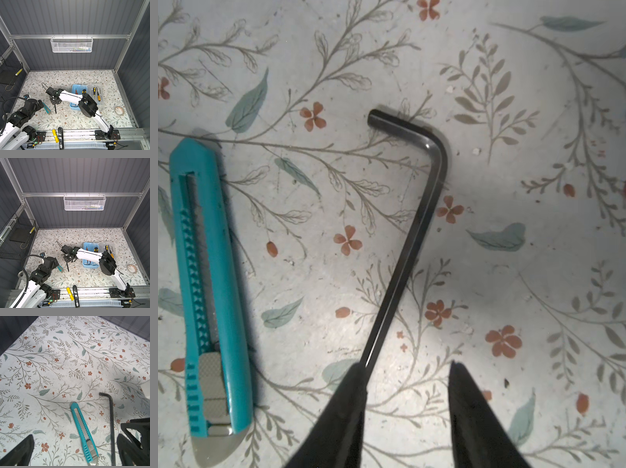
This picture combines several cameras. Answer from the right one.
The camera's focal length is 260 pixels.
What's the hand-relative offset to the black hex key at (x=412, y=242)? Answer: 0.1 inches right, then 0.8 inches up, then 2.2 inches forward
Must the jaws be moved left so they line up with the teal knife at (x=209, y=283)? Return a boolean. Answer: true
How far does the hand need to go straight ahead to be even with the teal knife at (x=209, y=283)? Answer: 2.0 inches
